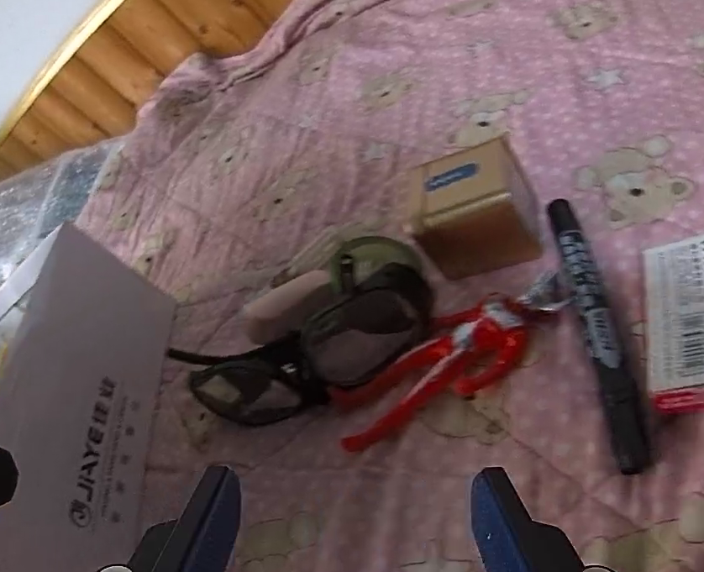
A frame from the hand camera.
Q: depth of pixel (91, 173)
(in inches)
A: Estimated at 29.3 in.
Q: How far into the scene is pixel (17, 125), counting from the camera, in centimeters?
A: 79.5 cm.
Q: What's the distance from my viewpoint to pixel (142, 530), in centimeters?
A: 28.7 cm, roughly.
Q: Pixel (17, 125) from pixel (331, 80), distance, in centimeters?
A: Looks like 68.7 cm.
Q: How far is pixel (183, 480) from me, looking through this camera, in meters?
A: About 0.290 m.
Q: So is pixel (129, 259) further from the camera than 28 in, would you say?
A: no
